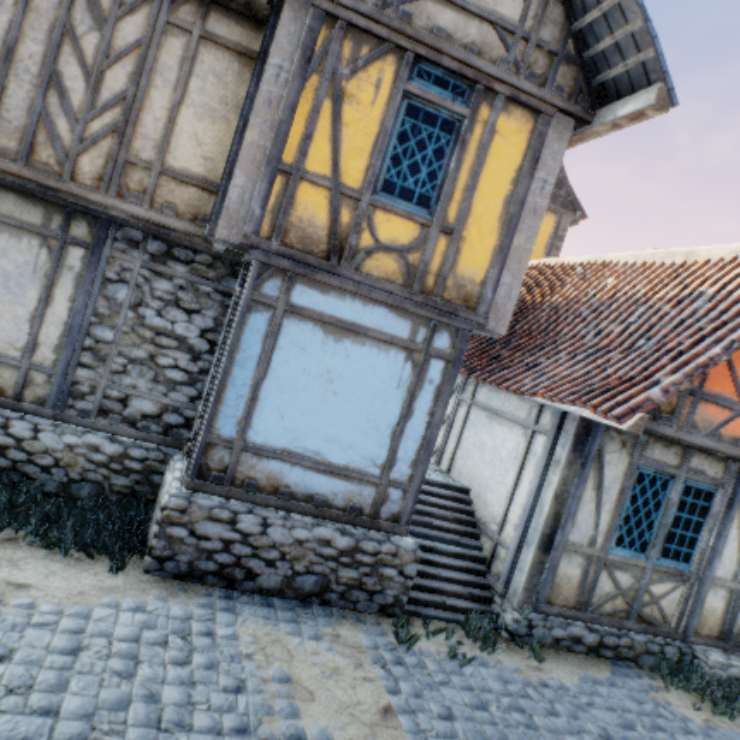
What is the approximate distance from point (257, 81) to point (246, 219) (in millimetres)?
1721

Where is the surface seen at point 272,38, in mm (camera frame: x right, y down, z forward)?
(-1193, -4026, 6473)

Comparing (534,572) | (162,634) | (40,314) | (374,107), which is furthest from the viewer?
(534,572)

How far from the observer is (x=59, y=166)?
6442 mm

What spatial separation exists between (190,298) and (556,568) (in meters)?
6.46

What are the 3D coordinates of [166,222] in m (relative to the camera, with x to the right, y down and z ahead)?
(-2.66, -1.91, 6.88)

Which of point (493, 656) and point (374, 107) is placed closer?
point (374, 107)

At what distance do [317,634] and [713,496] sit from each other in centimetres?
636

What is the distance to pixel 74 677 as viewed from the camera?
14.5ft

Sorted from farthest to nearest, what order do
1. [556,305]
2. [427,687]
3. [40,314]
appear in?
[556,305] > [40,314] > [427,687]

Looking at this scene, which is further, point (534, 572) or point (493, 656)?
point (534, 572)

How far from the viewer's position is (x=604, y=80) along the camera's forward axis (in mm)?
7230

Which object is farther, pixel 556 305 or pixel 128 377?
pixel 556 305

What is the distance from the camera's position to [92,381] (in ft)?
24.4

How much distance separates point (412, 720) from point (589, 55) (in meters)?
8.00

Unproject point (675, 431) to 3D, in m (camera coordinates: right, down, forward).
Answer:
(3.99, 0.79, 7.67)

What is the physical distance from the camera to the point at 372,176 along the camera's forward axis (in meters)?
6.74

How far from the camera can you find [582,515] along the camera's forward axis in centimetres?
815

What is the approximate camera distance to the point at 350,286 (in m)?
6.77

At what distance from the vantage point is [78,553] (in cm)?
621

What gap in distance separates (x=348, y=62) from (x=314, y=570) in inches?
245

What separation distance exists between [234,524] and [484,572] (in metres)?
4.14

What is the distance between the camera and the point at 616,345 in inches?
333
